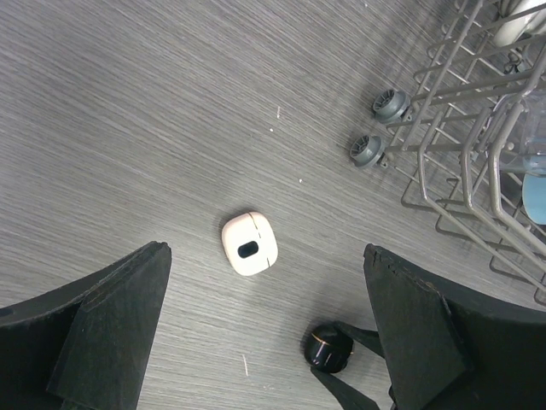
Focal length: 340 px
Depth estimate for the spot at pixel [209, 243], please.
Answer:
11.7 inches
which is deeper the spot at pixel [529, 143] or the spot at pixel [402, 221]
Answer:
the spot at pixel [402, 221]
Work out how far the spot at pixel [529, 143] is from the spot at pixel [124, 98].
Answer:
14.2 inches
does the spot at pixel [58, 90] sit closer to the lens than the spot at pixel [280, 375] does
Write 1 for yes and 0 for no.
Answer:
1
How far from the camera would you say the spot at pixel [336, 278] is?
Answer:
13.9 inches
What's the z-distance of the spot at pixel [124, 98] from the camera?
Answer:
10.1 inches
